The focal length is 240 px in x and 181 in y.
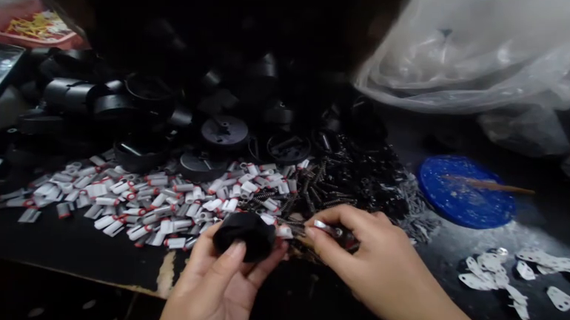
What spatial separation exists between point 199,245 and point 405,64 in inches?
14.69

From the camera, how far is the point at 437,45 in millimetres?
299

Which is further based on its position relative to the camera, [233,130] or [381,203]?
[381,203]

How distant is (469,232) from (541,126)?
0.242 metres

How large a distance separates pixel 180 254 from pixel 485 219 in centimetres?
36.1

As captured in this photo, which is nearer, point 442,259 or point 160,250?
point 160,250

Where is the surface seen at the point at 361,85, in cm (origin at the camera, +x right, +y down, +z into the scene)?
(11.3, -14.9, 33.3)

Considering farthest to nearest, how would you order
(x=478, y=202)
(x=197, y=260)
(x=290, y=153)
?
(x=478, y=202)
(x=290, y=153)
(x=197, y=260)

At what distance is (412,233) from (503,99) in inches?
10.12

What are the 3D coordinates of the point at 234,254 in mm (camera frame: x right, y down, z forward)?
(-41, 98, 207)

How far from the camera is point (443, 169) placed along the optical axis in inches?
13.91

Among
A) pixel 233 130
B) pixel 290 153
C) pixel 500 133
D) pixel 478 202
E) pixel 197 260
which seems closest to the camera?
pixel 197 260

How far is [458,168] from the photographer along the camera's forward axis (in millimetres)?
360

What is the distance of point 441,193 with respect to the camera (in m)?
0.329

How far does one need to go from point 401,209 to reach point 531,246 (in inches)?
6.83

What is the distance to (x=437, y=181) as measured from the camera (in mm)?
334

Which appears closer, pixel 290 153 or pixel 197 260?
pixel 197 260

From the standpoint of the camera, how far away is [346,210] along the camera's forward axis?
225mm

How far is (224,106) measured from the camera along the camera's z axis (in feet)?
0.891

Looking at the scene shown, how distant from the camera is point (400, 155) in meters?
0.364

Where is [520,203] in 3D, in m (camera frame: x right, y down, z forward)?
(0.317, 0.074, 0.348)

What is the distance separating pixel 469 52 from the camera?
303mm

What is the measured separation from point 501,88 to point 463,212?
0.706 feet
